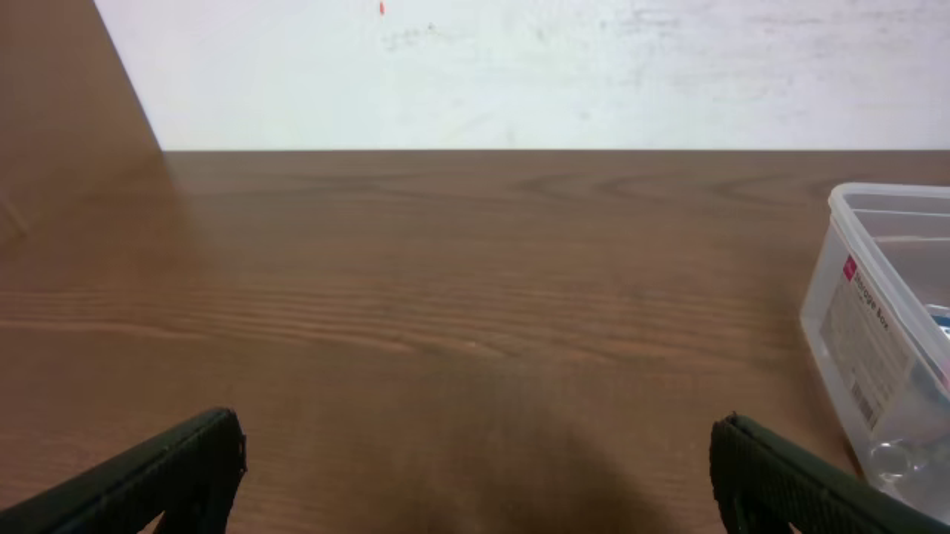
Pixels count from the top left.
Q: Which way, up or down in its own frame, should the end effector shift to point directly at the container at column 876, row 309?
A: down
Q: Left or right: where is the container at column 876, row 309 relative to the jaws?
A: right
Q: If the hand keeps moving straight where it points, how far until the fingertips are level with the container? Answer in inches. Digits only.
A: 4.9
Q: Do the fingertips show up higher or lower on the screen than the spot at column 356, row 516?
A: higher
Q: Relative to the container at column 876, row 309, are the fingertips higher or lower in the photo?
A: lower
